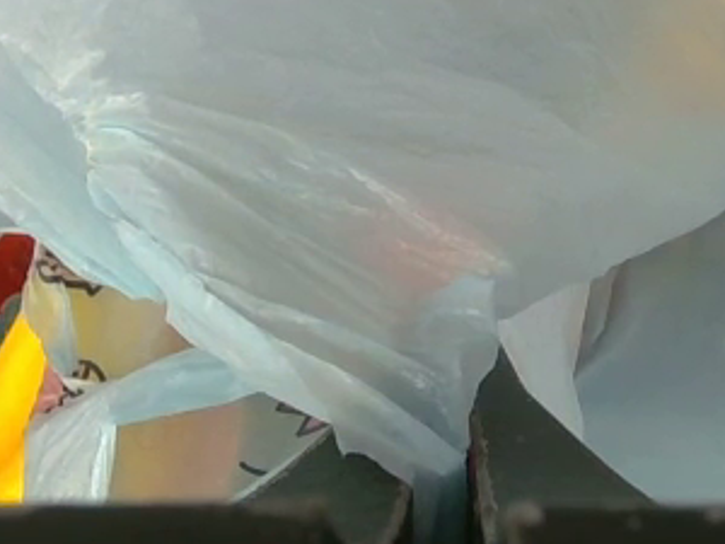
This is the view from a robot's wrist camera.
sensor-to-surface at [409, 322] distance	0.119 metres
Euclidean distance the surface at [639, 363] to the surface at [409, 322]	0.208 metres
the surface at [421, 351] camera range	0.117 metres
